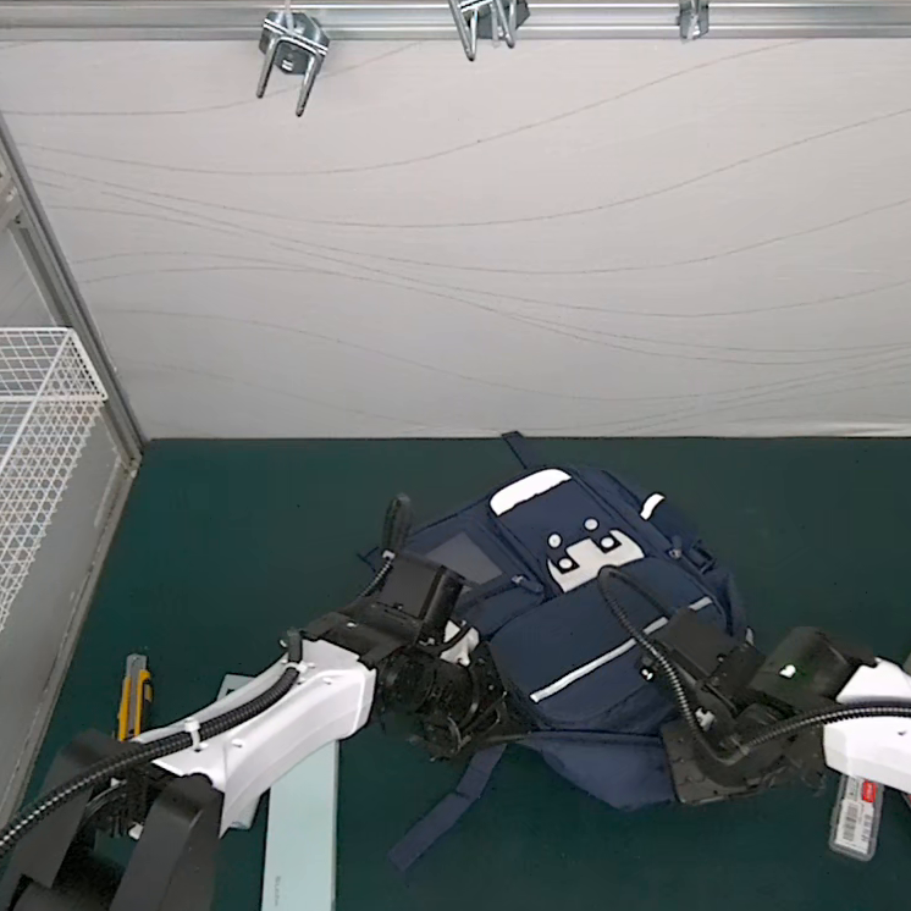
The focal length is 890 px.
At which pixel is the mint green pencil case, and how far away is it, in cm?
(301, 879), 83.9 cm
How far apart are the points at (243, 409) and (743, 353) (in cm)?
68.0
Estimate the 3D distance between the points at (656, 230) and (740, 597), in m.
0.419
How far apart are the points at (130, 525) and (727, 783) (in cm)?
84.5
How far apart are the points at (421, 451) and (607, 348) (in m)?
0.289
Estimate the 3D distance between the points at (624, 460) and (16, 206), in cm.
78.4
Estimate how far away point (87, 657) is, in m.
1.028
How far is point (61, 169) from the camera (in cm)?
95.8
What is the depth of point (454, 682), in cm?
77.4
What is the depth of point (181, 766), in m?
0.481
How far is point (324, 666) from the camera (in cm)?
60.8
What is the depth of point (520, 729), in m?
0.852
